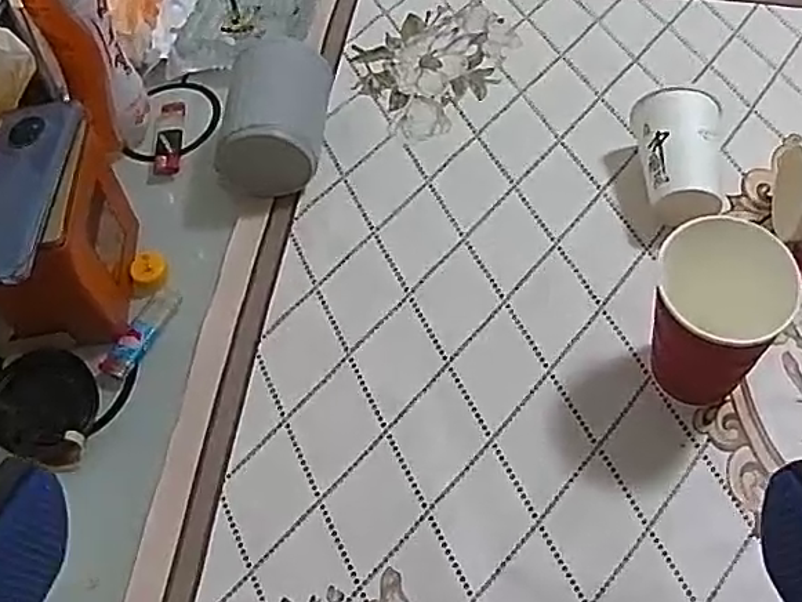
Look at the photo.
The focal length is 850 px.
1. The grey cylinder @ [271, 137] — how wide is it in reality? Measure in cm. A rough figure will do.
8 cm
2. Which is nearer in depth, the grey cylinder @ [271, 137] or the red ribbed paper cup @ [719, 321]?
The red ribbed paper cup
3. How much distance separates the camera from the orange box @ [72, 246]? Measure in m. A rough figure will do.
0.53 m
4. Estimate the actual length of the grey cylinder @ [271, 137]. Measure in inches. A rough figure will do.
5 in
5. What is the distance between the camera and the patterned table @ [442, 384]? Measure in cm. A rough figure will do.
57 cm
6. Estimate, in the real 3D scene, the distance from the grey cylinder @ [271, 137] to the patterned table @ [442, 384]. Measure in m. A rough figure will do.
0.22 m
